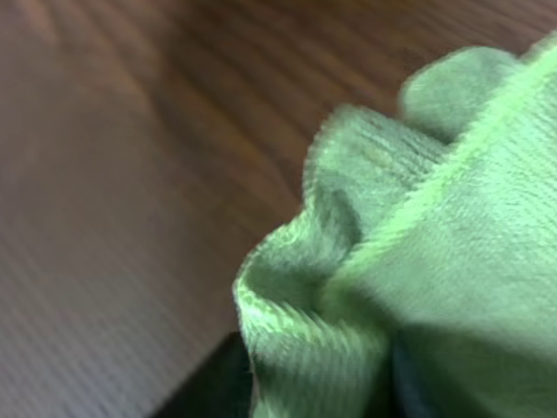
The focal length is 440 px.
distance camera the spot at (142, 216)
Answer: Looks like 171 millimeters.
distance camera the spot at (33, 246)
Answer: Looks like 180 millimeters.
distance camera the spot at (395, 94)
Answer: Looks like 160 millimeters.
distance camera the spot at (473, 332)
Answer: Looks like 106 millimeters.
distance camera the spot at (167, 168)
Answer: Looks like 175 millimeters.
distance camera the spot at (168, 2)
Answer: Looks like 203 millimeters.
